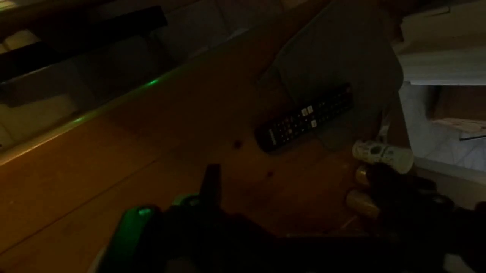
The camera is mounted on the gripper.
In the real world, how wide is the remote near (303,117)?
Roughly 41 mm.
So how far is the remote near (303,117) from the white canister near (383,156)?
Roughly 151 mm.
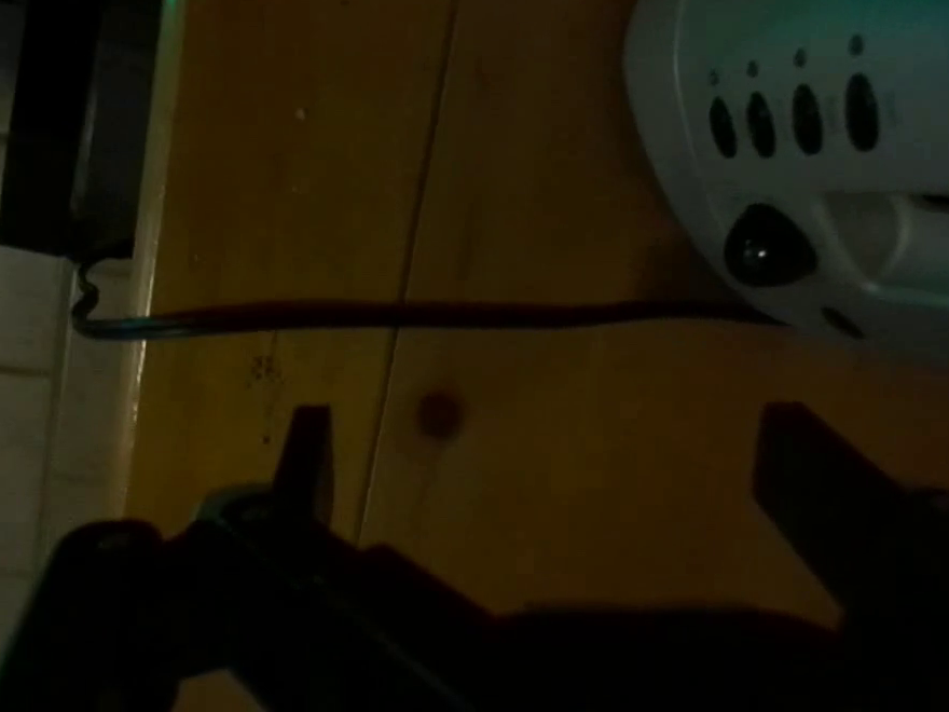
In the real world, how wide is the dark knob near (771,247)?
Roughly 23 mm.
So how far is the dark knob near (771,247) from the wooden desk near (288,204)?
Roughly 142 mm.
